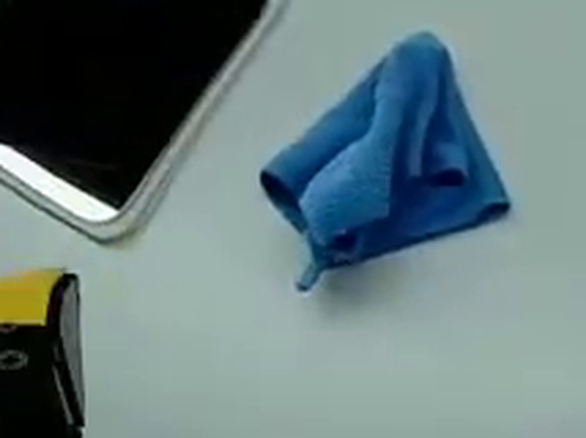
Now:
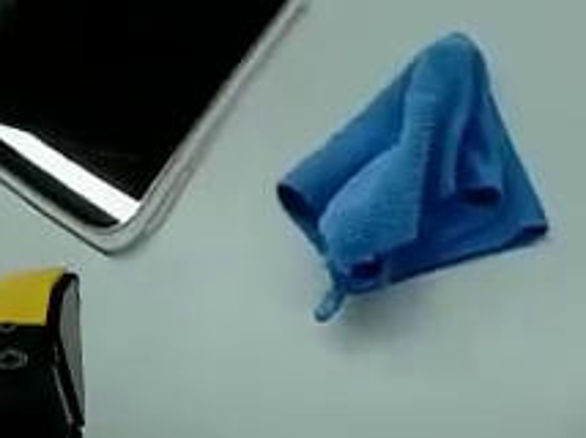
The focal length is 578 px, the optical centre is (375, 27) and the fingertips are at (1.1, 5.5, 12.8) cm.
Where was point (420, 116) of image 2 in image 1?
[389, 107]
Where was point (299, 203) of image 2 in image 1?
[280, 189]
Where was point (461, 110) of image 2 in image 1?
[427, 102]
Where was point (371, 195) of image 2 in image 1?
[345, 178]
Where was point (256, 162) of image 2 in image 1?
[240, 154]
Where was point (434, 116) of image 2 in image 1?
[401, 107]
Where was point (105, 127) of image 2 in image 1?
[91, 131]
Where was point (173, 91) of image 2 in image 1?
[159, 93]
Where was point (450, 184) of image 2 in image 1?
[417, 168]
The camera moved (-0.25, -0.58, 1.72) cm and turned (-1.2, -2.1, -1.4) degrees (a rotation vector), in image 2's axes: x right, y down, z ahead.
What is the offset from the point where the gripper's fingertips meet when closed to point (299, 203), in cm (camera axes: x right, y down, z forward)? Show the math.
In image 1: (280, 189)
Lens distortion: small
Corrected for the turn = (280, 189) rotated by (1.2, 2.1, 1.4) degrees = (298, 173)
Parallax in y = 173 − 203 = -30 px
Pixels from centre = 173 − 27 = 146 px
Depth = (focal length × move down − pixels from centre × move ahead) ÷ parallax = (578 × (-0.58) − 146 × 1.72) ÷ (-30) = (-335.24 − 251.12) ÷ (-30) = -586.36 ÷ (-30) = 19.5 cm
Right of the camera ≈ -2.7 cm
Down from the camera ≈ 6.2 cm
From the fingertips = (right, down, depth) − fingertips = (-2.7, 6.2, 19.5) − (1.1, 5.5, 12.8) = (-3.8, 0.7, 6.7) cm
Between the fingers? no
